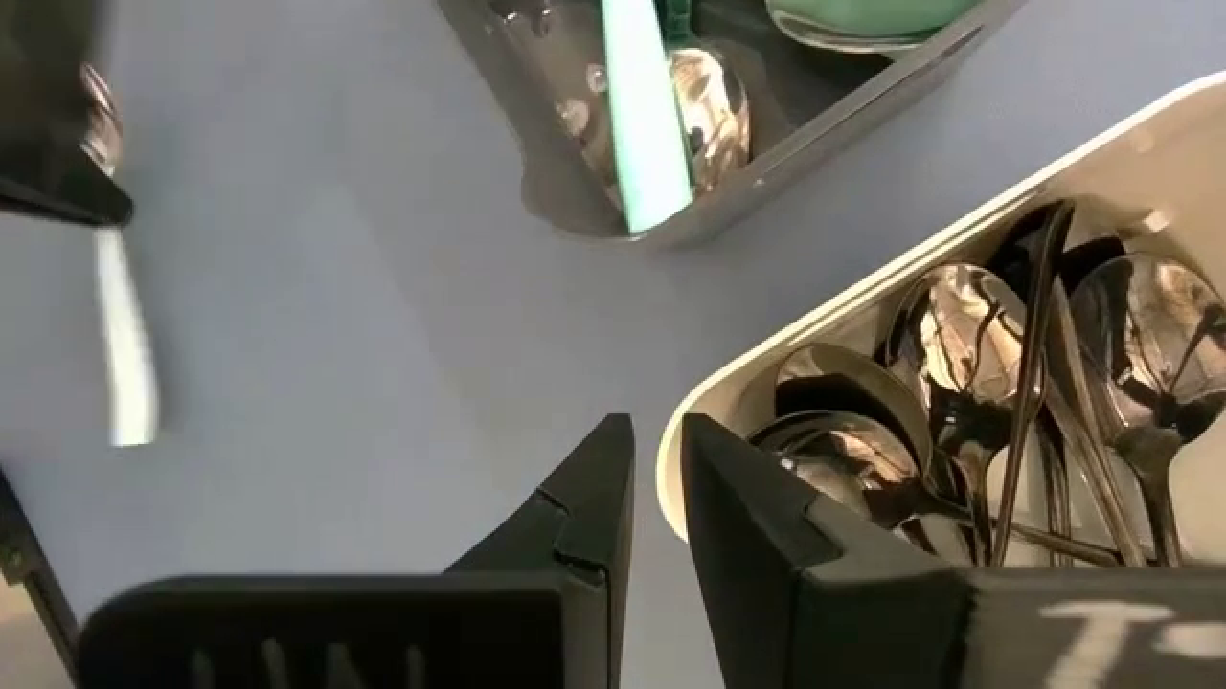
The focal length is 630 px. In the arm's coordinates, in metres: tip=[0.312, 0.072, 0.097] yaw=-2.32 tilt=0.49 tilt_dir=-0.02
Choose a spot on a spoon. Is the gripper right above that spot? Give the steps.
Spoon: pixel (1146, 305)
Going straight down, the gripper lands at: (735, 410)
Offset right in the image ≈ 0.097 m
Offset up in the image ≈ 0.028 m
Image right, in the arm's axes = (cos(yaw), sin(yaw)) = (cos(-2.32), sin(-2.32)) = (-0.681, -0.732)
Image up, in the arm's axes = (-sin(yaw), cos(yaw)) = (0.732, -0.681)
Move = offset right × image right + offset up × image up = 0.097 × (-0.681, -0.732) + 0.028 × (0.732, -0.681) = (-0.046, -0.090) m
New position = tip + move = (0.312, 0.072) + (-0.046, -0.090) = (0.266, -0.018) m
Length of the move = √((-0.046)² + (-0.090)²) = 0.101 m
Lined up (within 0.02 m)? 0.101 ≥ 0.02, so no
